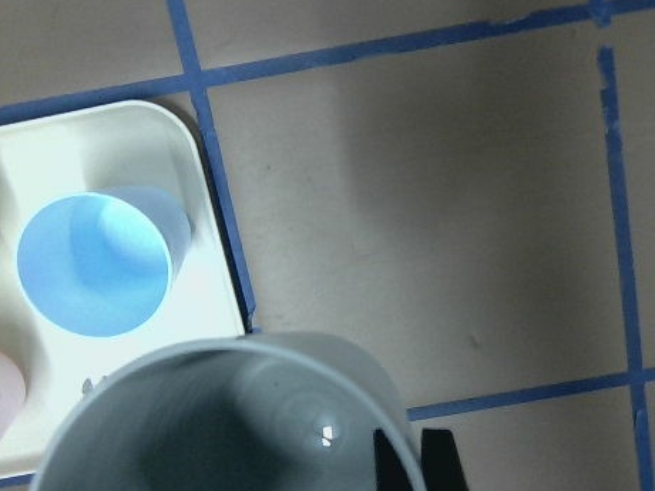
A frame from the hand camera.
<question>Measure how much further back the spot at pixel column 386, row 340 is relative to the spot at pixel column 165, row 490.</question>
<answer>About 24.5 centimeters.</answer>
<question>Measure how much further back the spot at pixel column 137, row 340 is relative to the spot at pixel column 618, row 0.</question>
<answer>About 5.9 centimeters.</answer>
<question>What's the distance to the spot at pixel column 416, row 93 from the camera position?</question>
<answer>About 38.6 centimeters.</answer>
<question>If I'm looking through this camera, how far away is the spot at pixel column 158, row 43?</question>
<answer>About 38.3 centimeters.</answer>
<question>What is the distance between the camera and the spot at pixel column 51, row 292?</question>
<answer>About 35.1 centimeters.</answer>
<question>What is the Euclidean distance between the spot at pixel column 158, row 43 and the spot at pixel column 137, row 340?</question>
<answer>About 18.4 centimeters.</answer>
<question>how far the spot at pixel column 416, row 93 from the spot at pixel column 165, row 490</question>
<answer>About 27.5 centimeters.</answer>
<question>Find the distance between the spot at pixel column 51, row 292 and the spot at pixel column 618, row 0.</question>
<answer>About 35.2 centimeters.</answer>
